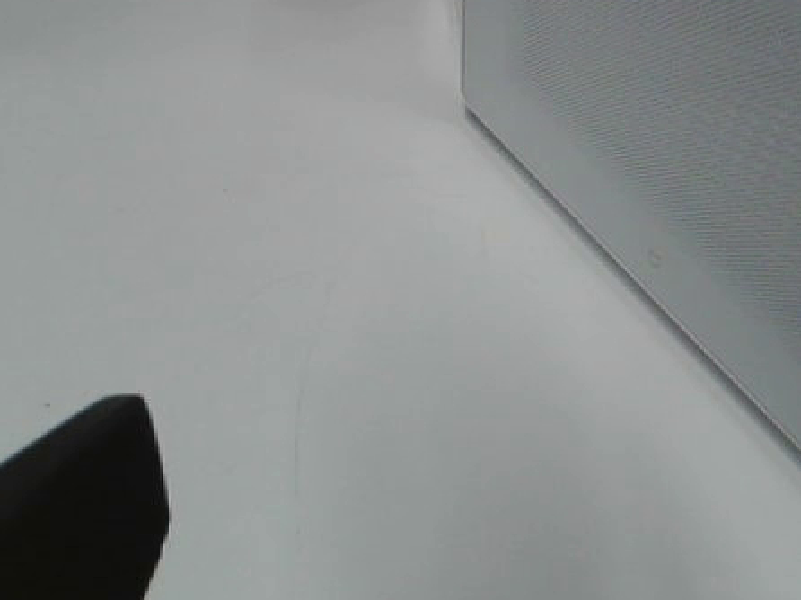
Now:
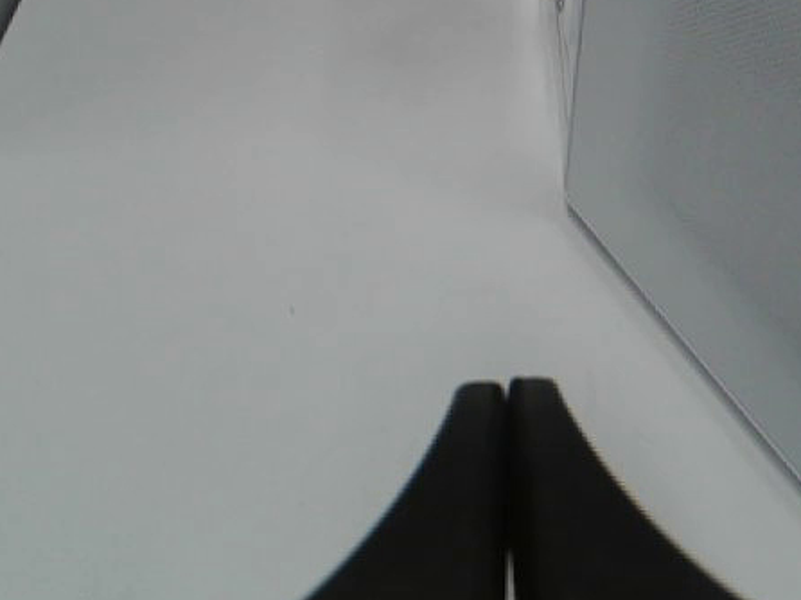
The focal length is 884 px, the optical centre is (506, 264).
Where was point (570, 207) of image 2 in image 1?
[467, 109]
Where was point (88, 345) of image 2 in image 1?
[47, 222]
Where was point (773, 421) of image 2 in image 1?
[628, 253]
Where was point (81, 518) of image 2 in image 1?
[45, 347]
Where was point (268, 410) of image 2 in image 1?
[207, 266]
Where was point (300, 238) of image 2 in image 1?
[233, 139]
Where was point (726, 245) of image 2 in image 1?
[582, 102]
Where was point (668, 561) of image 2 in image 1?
on the gripper
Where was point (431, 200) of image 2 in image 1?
[348, 109]
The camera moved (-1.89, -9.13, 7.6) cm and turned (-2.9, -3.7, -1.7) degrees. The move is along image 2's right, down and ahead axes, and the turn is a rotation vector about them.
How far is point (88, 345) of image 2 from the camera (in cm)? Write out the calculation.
In image 1: (47, 222)
Lens distortion: small
Without the rotation = (47, 222) rotated by (2.9, 3.7, 1.7) degrees = (118, 167)
Parallax in y = 167 - 345 = -178 px
Pixels from centre = 167 - 264 = -97 px
Depth = (focal length × move down - pixels from centre × move ahead) / parallax = (884 × (-9.13) - (-97) × 7.6) / (-178) = (-8070.92 - (-737.2)) / (-178) = -7333.72 / (-178) = 41.2 cm
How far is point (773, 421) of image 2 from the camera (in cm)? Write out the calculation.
In image 1: (628, 253)
Lens distortion: small
Without the rotation = (628, 253) rotated by (2.9, 3.7, 1.7) degrees = (688, 212)
Parallax in y = 212 - 421 = -209 px
Pixels from centre = 212 - 264 = -52 px
Depth = (focal length × move down - pixels from centre × move ahead) / parallax = (884 × (-9.13) - (-52) × 7.6) / (-209) = (-8070.92 - (-395.2)) / (-209) = -7675.72 / (-209) = 36.7 cm
